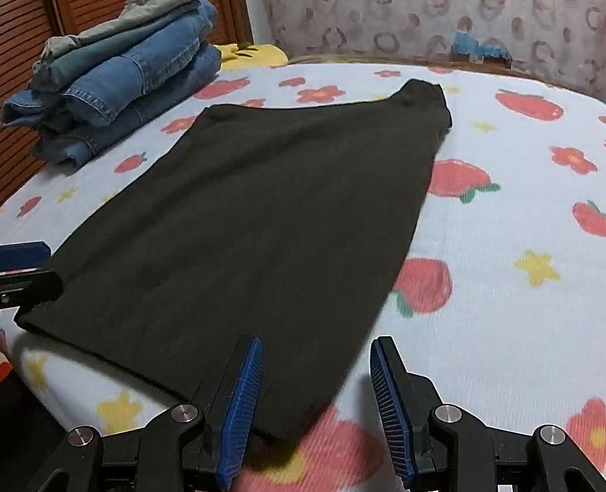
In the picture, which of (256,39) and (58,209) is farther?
(256,39)

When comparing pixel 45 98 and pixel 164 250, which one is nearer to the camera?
pixel 164 250

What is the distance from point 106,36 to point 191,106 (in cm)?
14.7

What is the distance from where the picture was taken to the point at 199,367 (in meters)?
0.14

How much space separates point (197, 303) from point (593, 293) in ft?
0.64

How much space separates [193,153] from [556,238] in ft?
0.88

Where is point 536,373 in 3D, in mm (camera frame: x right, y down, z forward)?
(91, 50, 120)

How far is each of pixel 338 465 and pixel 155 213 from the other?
0.620 ft

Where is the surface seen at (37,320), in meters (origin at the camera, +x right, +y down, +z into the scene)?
(-0.150, 0.041, 0.169)

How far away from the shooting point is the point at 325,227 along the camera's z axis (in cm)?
19.8

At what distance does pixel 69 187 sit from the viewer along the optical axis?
327 mm

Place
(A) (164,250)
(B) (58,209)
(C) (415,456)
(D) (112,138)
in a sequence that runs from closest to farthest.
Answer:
(C) (415,456) → (A) (164,250) → (B) (58,209) → (D) (112,138)

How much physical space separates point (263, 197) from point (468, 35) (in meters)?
2.01

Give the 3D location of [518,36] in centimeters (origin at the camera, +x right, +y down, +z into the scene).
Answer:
(112.8, -111.9, 150.5)

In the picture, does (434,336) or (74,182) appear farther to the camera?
(74,182)

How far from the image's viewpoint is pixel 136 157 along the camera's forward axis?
0.34m

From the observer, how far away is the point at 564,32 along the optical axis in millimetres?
1360

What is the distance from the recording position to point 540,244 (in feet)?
0.58

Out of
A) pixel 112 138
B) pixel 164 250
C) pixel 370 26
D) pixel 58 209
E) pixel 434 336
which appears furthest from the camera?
pixel 370 26

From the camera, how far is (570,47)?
1390mm

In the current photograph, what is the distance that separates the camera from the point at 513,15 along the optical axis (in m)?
1.45

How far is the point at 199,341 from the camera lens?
155mm

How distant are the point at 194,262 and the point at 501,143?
9.52 inches
